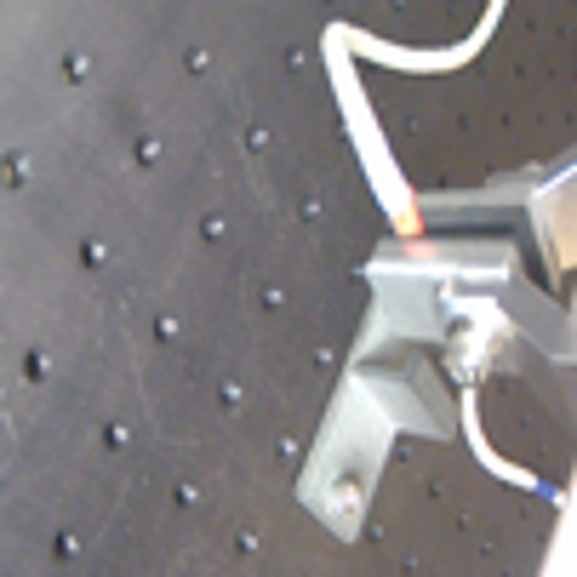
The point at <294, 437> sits 7.0 inches from the camera.
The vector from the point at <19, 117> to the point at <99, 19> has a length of 1.1 inches.
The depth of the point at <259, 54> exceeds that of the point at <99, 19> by 1.2 inches.
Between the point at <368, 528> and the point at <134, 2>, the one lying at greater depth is the point at <368, 528>.
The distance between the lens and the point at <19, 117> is 5.0 inches.
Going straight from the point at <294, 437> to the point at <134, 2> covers 4.1 inches.
